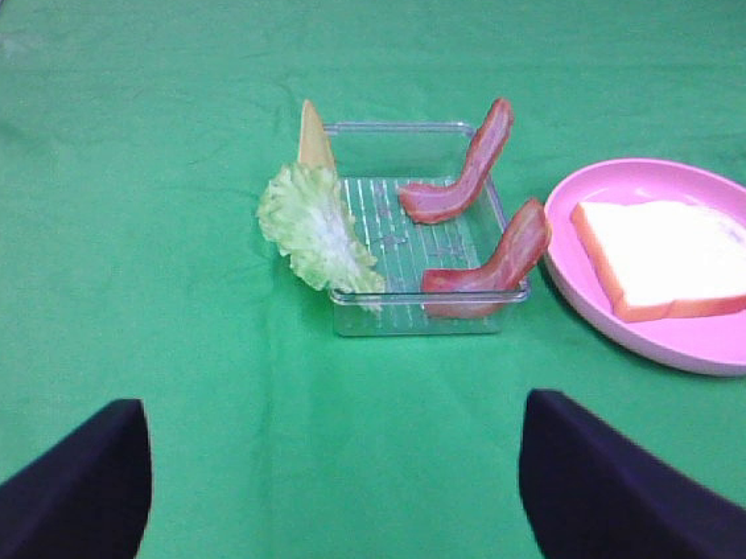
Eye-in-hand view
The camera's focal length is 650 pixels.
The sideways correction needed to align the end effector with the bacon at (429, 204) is 8.9 cm to the right.
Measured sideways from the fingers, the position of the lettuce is 1.3 cm to the left.
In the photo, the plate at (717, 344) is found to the right of the gripper.
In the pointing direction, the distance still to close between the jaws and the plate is 31.1 cm.
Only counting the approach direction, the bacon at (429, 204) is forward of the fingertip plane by 42.8 cm.
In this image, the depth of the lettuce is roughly 44.3 cm.
